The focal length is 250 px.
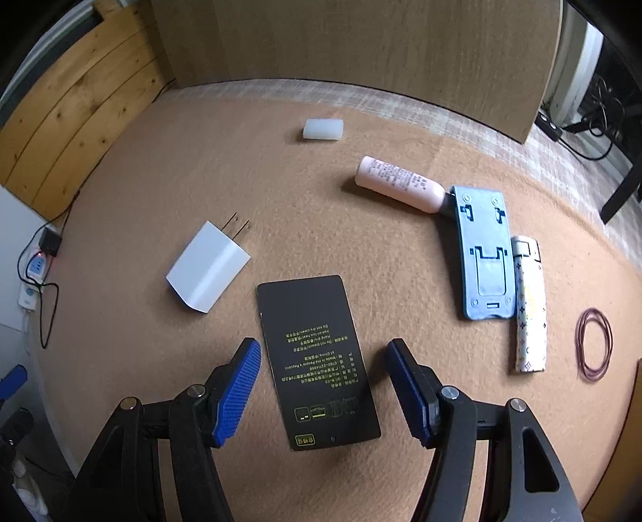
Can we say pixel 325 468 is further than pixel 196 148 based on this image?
No

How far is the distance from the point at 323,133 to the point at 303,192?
0.186ft

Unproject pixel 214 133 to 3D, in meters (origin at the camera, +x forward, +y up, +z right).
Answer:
(0.212, 0.155, -0.115)

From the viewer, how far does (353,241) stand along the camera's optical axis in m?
0.144

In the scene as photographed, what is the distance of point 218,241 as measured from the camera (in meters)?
0.134

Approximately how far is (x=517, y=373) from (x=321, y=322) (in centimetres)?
12.0

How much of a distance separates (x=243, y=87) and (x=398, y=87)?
0.200 m

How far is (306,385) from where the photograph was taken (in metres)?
0.123

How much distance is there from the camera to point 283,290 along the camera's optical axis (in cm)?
14.2

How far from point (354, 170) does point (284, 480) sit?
0.204m

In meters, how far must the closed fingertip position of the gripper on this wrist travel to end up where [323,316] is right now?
0.017

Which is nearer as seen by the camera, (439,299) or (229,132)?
(439,299)

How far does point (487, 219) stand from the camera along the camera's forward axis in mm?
117

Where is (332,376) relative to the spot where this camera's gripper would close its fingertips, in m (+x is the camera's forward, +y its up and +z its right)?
(-0.007, -0.014, 0.004)

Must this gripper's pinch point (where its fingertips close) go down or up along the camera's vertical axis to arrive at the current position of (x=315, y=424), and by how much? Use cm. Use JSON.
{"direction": "down", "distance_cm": 4.0}

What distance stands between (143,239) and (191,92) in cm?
29.7

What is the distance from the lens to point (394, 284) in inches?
5.18

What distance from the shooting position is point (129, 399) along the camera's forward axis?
61mm

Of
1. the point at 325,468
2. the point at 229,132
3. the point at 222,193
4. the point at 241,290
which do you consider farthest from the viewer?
the point at 229,132

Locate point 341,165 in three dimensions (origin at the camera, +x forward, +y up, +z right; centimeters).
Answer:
(16.4, 8.1, 1.4)

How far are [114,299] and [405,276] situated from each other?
9.58 inches

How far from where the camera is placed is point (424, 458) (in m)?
0.099

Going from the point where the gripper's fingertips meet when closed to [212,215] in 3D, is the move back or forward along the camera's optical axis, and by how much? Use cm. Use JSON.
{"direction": "forward", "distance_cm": 4.2}

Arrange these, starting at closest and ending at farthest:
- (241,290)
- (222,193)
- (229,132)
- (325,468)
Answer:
1. (325,468)
2. (241,290)
3. (222,193)
4. (229,132)

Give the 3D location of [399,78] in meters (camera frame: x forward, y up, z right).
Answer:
(0.172, 0.193, 0.075)

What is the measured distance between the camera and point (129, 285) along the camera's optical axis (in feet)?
0.561

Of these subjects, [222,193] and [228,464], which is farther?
[222,193]
